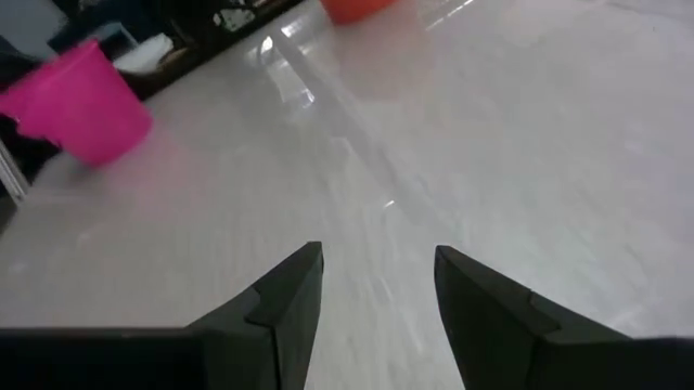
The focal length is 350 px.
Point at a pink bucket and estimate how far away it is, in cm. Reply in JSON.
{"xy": [81, 103], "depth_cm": 42.2}
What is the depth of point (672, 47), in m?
0.22
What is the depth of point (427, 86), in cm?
30.2
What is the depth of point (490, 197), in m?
0.21
